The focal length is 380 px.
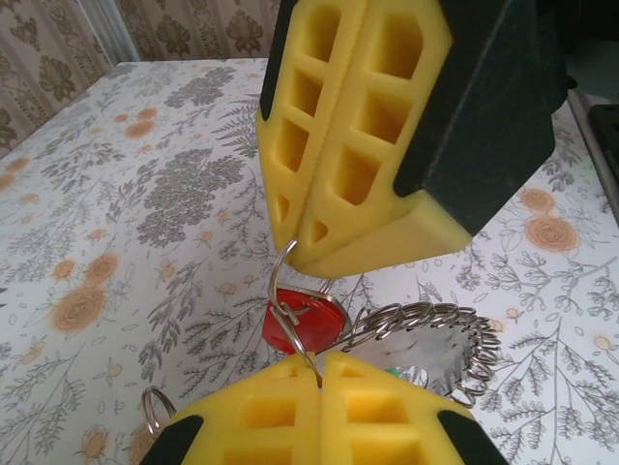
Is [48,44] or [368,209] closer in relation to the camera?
[368,209]

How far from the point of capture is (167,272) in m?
0.33

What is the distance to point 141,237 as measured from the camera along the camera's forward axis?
36.5cm

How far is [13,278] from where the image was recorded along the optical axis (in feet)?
1.15

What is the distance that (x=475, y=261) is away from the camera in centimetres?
30.0

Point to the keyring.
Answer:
(440, 352)

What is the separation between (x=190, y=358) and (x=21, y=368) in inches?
5.25

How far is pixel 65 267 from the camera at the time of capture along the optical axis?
35.1 cm

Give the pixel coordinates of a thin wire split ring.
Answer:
[281,292]

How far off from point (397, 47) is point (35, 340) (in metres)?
0.35

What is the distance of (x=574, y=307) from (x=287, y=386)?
0.883ft

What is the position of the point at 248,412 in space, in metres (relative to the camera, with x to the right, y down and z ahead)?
(-0.012, 0.034, 0.071)

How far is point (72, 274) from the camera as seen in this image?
34.4 centimetres

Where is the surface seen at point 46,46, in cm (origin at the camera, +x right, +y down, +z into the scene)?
(-42.2, -29.5, 59.1)

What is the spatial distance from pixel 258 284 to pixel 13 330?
20.8 centimetres

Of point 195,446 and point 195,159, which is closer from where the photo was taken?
point 195,446

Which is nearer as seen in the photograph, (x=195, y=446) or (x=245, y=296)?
(x=195, y=446)

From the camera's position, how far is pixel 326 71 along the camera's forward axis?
7.5 centimetres

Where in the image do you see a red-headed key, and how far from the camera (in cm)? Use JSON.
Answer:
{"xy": [308, 325], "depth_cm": 11.4}

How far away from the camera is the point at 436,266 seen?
30.1cm
